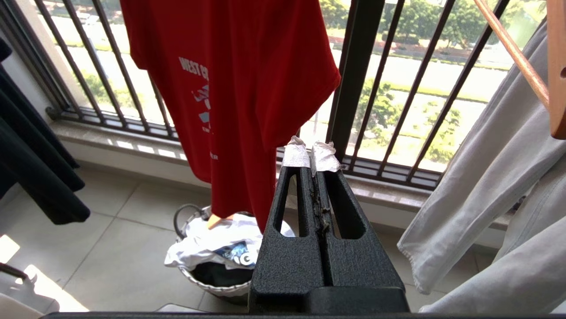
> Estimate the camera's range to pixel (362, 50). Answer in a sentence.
As far as I can tell, pixel (362, 50) is 870 millimeters from the camera.
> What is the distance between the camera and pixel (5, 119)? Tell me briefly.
The depth of pixel (5, 119) is 734 millimeters.
